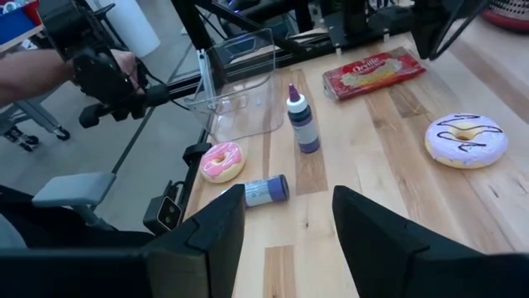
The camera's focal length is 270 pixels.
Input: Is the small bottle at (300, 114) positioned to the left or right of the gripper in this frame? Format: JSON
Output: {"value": "right"}
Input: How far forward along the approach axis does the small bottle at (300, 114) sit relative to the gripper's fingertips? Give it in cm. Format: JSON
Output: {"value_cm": 28.8}
